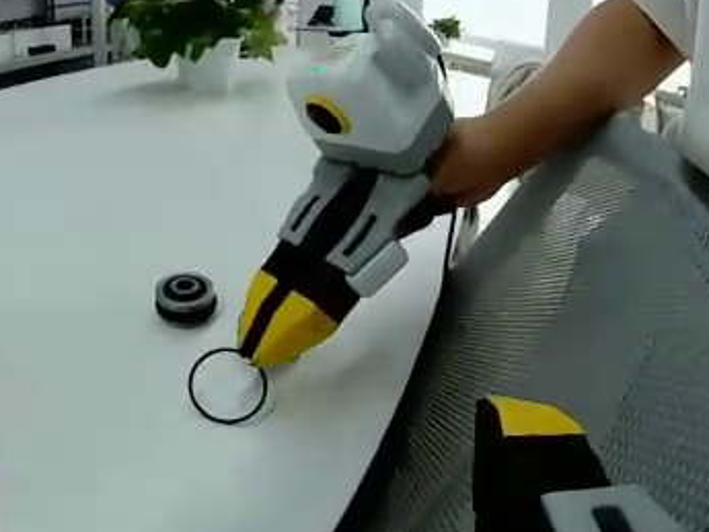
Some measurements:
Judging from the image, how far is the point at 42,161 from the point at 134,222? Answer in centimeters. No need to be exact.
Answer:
24
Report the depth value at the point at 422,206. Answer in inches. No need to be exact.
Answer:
9
